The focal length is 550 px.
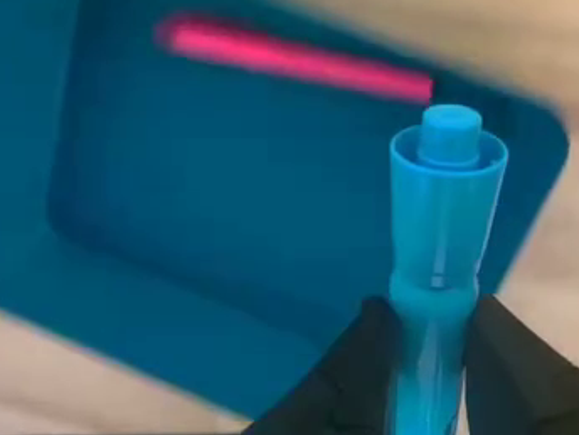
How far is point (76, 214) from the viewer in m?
0.341

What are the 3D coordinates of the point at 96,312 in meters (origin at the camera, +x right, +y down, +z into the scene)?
(-0.095, 0.048, 0.289)

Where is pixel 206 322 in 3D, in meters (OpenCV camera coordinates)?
(-0.044, 0.058, 0.310)

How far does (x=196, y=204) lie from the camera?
31.8 centimetres

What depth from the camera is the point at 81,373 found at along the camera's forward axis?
377mm

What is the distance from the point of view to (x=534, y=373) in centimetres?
6.8

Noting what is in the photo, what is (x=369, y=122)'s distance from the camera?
27.2cm

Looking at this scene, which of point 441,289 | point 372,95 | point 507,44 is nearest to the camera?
point 441,289

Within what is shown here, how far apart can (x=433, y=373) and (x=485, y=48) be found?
19.2 centimetres

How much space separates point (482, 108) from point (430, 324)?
0.187m

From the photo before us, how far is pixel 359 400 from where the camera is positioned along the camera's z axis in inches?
2.54

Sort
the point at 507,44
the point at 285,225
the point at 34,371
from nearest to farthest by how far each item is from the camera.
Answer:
the point at 507,44, the point at 285,225, the point at 34,371

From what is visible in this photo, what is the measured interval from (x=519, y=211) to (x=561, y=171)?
1.10 inches

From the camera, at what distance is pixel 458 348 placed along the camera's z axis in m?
0.091

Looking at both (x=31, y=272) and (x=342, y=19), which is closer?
(x=342, y=19)

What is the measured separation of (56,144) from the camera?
329 mm

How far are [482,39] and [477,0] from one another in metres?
0.017

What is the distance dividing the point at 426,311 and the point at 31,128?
10.68 inches

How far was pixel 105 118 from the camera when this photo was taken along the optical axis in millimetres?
317

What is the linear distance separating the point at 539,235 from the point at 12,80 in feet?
0.888

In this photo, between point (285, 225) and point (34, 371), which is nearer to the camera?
point (285, 225)

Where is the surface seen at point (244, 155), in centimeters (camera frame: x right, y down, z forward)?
(-2.2, -3.3, 29.9)

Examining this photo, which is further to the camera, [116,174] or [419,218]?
[116,174]
